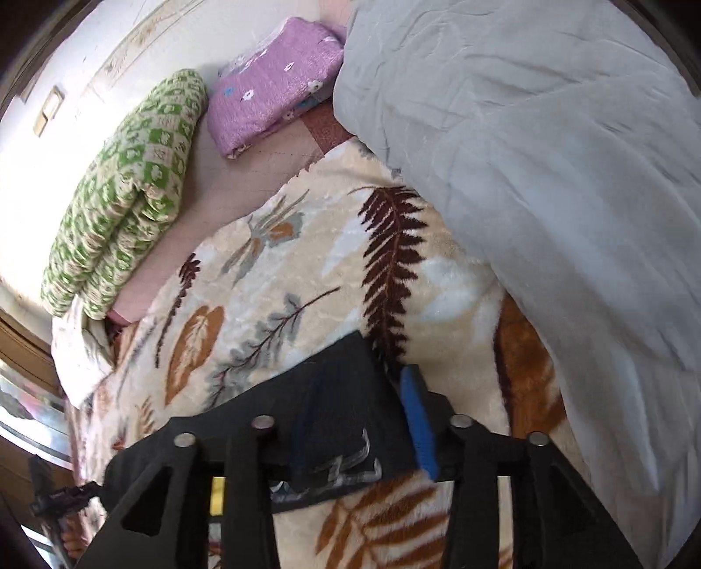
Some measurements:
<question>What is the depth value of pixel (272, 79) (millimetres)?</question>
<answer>279 millimetres.</answer>
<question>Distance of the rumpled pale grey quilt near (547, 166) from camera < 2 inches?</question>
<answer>No.</answer>
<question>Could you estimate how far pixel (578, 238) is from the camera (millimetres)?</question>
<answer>64 millimetres.</answer>
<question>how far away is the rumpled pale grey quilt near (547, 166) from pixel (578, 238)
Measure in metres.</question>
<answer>0.028 metres.</answer>
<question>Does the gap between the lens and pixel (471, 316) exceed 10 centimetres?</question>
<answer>Yes.</answer>
